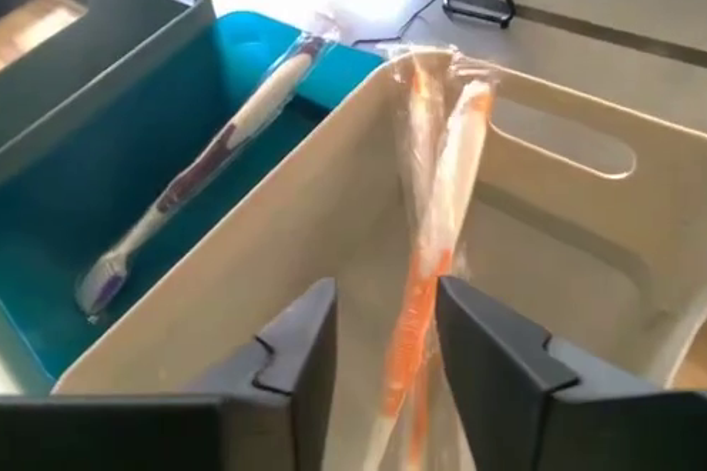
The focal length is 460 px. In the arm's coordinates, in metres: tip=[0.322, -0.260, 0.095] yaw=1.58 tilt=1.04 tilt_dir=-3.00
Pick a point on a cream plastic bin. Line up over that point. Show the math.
Cream plastic bin: pixel (626, 259)
Where the gripper would land: (421, 372)
Gap right in the picture ~ 0.086 m
Gap up in the picture ~ 0.049 m
Picture right, in the arm's axes = (cos(yaw), sin(yaw)) = (cos(1.58), sin(1.58)) = (-0.009, 1.000)
Picture up, in the arm's axes = (-sin(yaw), cos(yaw)) = (-1.000, -0.009)
Move = gap right * picture right + gap up * picture up = 0.086 * (-0.009, 1.000) + 0.049 * (-1.000, -0.009) = (-0.050, 0.086) m
Goal = tip + move = (0.322, -0.260) + (-0.050, 0.086) = (0.272, -0.174) m
Distance to move = sqrt((-0.050)**2 + 0.086**2) = 0.099 m
Lined up to begin with (within 0.02 m)? 0.099 >= 0.02, so no
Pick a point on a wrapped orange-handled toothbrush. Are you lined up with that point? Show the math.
Wrapped orange-handled toothbrush: pixel (434, 229)
Where the gripper would land: (421, 372)
Gap right in the picture ~ 0.011 m
Gap up in the picture ~ 0.041 m
Picture right, in the arm's axes = (cos(yaw), sin(yaw)) = (cos(1.58), sin(1.58)) = (-0.009, 1.000)
Picture up, in the arm's axes = (-sin(yaw), cos(yaw)) = (-1.000, -0.009)
Move = gap right * picture right + gap up * picture up = 0.011 * (-0.009, 1.000) + 0.041 * (-1.000, -0.009) = (-0.041, 0.011) m
Goal = tip + move = (0.322, -0.260) + (-0.041, 0.011) = (0.281, -0.249) m
Distance to move = sqrt((-0.041)**2 + 0.011**2) = 0.042 m
Lined up (within 0.02 m)? 0.042 >= 0.02, so no
